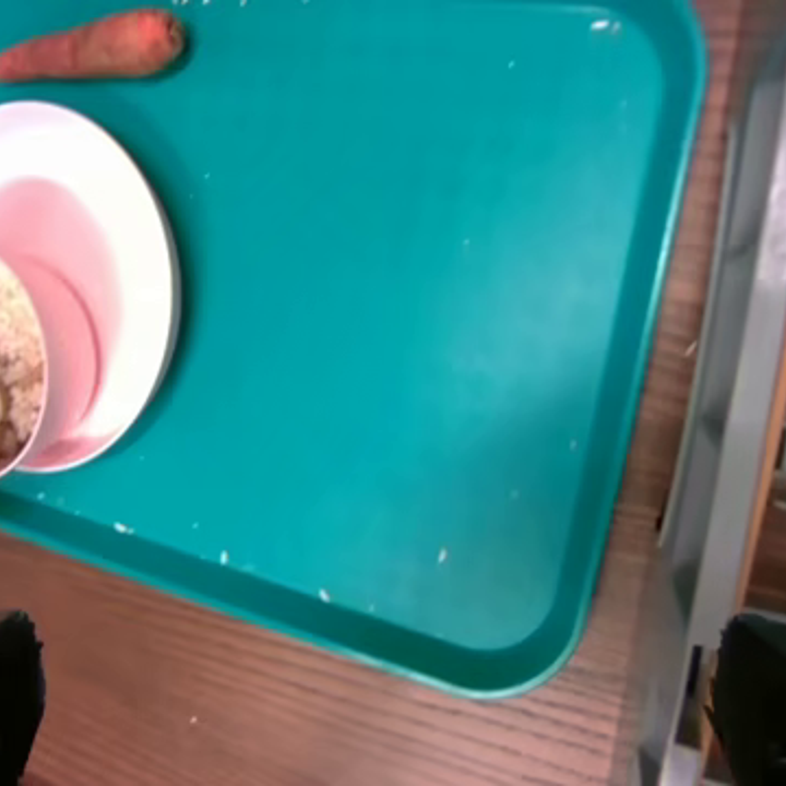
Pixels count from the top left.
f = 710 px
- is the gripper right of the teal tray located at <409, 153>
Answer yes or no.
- no
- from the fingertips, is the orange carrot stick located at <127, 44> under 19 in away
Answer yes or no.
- yes
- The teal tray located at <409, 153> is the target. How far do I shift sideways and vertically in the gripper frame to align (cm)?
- To line the gripper up with the teal tray located at <409, 153> in its own frame, it should move 1.3 cm to the right and 3.7 cm up.
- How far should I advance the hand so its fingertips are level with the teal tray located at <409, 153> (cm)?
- 24.8 cm ahead.
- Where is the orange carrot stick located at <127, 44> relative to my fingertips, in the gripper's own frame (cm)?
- Go 11.5 cm to the left, 8.1 cm up and 28.3 cm forward.
